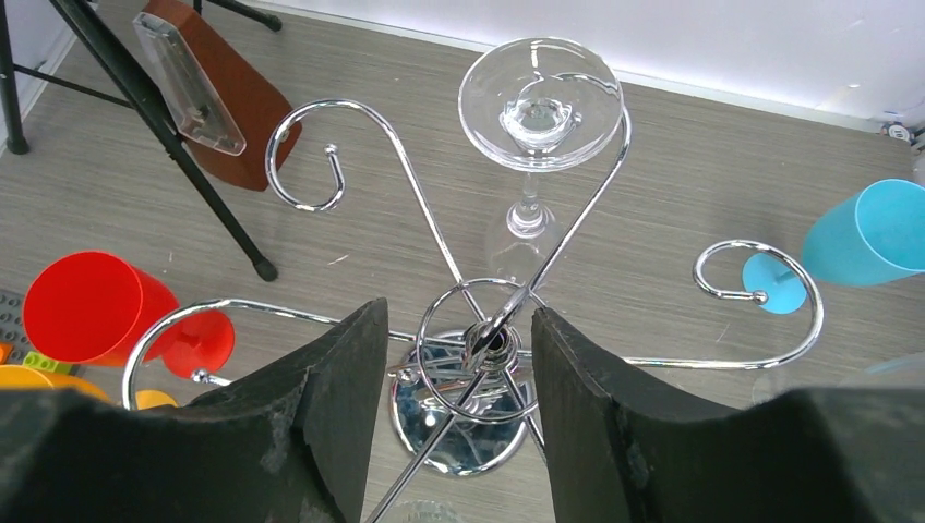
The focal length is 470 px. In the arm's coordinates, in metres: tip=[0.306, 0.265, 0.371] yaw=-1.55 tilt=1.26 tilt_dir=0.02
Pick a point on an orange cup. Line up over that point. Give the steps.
Orange cup: pixel (24, 375)
Where the gripper would land: (458, 410)
Gap right in the image ≈ -0.304 m
Gap up in the image ≈ 0.006 m
Image right, in the arm's axes = (cos(yaw), sin(yaw)) = (cos(-1.55), sin(-1.55)) = (0.021, -1.000)
Image up, in the arm's axes = (-sin(yaw), cos(yaw)) = (1.000, 0.021)
Move = gap right · image right + gap up · image up = -0.304 · (0.021, -1.000) + 0.006 · (1.000, 0.021) = (0.000, 0.304) m
New position = tip + move = (0.306, 0.265) + (0.000, 0.304) = (0.306, 0.569) m
Distance to move = √(0.000² + 0.304²) = 0.304 m
Lined up to begin with (within 0.02 m)? 0.304 ≥ 0.02, so no
